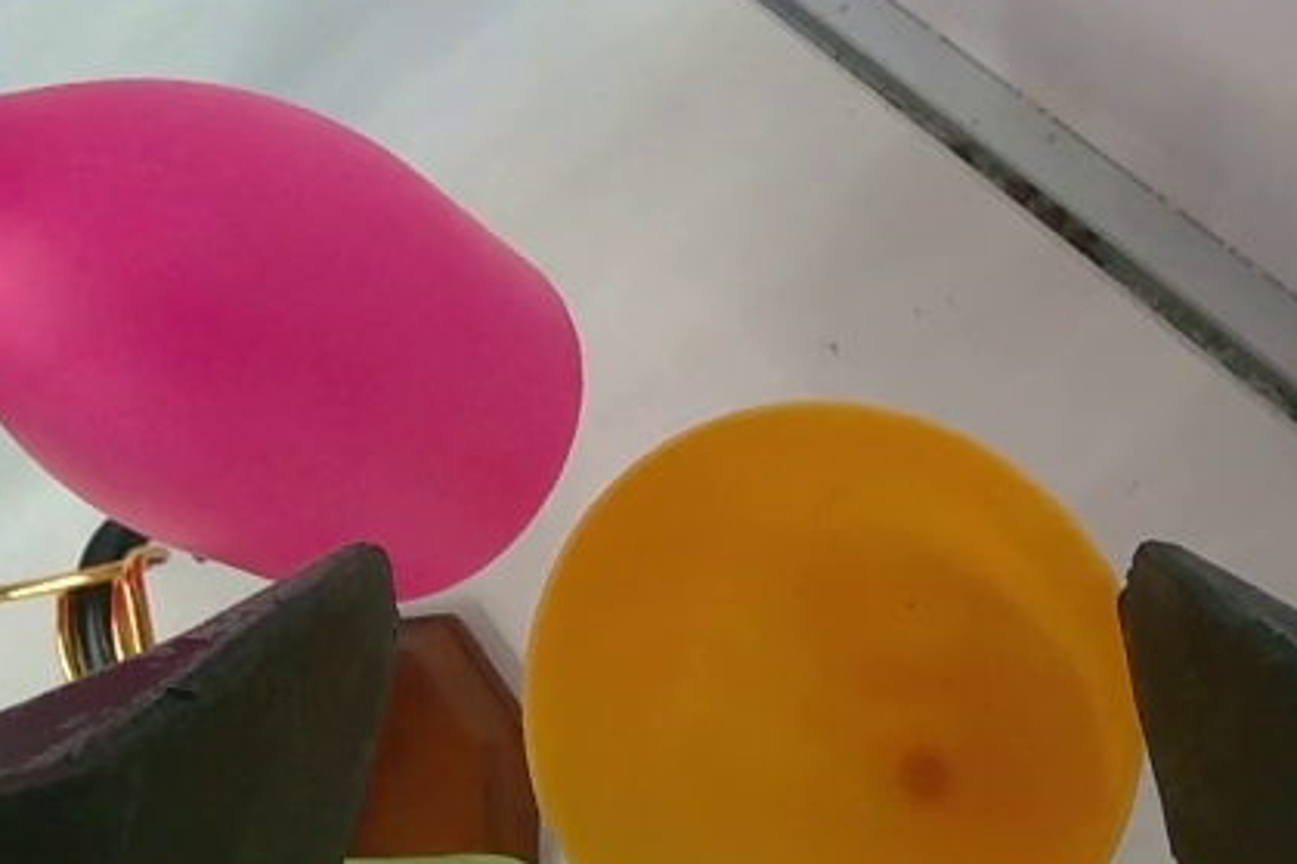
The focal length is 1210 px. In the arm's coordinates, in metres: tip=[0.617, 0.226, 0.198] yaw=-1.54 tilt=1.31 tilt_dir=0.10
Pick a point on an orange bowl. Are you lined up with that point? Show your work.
Orange bowl: at (834, 726)
Where the gripper would land if lowered straight down: (805, 619)
Error right in the image ≈ 0.004 m
Error up in the image ≈ -0.015 m
Image right, in the arm's axes = (cos(yaw), sin(yaw)) = (cos(-1.54), sin(-1.54)) = (0.031, -1.000)
Image up, in the arm's axes = (-sin(yaw), cos(yaw)) = (1.000, 0.031)
Move = error right × image right + error up × image up = 0.004 × (0.031, -1.000) + (-0.015) × (1.000, 0.031) = (-0.015, -0.004) m
Target = tip + move = (0.617, 0.226) + (-0.015, -0.004) = (0.602, 0.222) m
Distance to move = √((-0.015)² + (-0.004)²) = 0.016 m
Lined up (within 0.02 m)? 0.016 < 0.02, so yes
